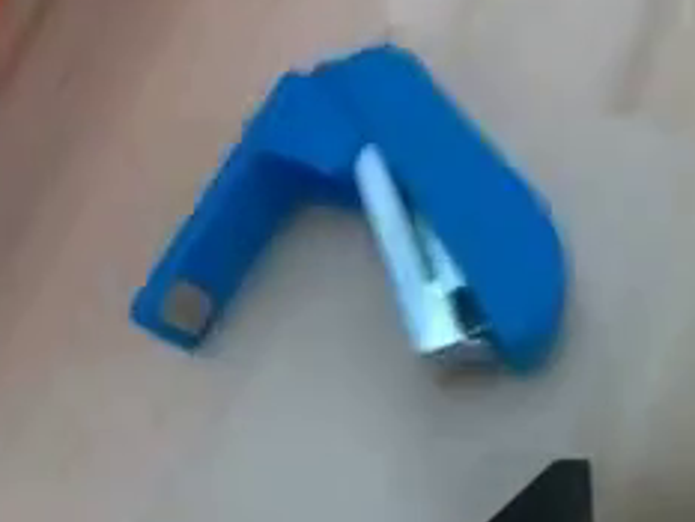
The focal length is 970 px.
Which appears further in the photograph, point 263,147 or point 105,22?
point 105,22

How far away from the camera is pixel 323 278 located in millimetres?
124

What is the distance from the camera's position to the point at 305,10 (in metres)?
0.136

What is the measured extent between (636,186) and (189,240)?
0.054m

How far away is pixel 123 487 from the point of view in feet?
0.396

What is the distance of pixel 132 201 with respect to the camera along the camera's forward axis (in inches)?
5.21

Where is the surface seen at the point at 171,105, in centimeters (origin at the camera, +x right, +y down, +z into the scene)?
(-2.1, -2.0, 13.6)

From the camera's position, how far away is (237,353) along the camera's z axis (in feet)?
0.404

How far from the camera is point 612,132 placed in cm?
12.2

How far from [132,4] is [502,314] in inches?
2.77

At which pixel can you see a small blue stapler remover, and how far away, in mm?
(377,210), 109 mm

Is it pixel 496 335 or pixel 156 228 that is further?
pixel 156 228

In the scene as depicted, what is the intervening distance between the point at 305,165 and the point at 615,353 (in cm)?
4.2

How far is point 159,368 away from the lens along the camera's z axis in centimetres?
12.5

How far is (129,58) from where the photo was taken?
139 millimetres

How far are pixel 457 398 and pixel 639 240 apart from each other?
3.0 centimetres

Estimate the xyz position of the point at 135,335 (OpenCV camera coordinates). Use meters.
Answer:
(-0.025, 0.009, 0.126)
